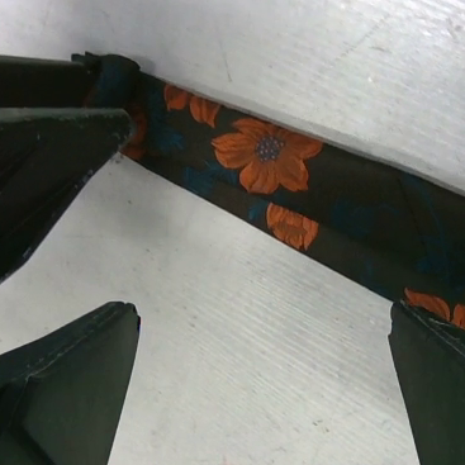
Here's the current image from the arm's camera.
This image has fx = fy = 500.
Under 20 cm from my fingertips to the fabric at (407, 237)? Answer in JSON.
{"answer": true}
